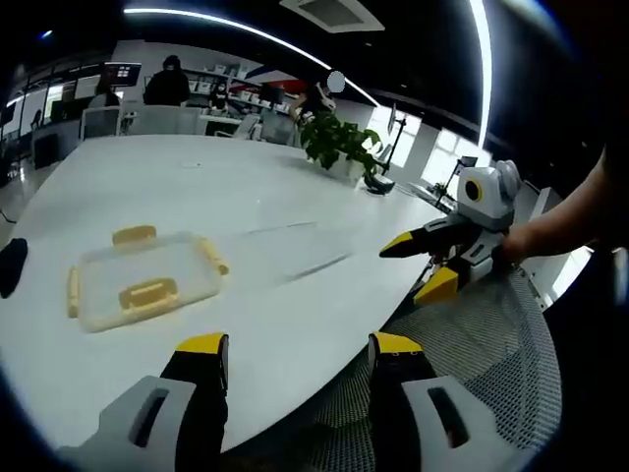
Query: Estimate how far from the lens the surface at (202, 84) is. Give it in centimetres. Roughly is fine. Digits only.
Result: 370
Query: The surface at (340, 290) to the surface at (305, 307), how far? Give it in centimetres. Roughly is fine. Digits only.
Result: 7
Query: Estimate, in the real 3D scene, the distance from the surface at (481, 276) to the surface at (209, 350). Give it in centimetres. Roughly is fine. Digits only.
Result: 25
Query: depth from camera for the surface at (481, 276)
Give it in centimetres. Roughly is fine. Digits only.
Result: 16
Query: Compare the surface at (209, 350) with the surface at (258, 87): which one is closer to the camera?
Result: surface at (209, 350)
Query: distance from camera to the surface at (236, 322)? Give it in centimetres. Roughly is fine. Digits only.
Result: 18
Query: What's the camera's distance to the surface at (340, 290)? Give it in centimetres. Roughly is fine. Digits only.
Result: 28
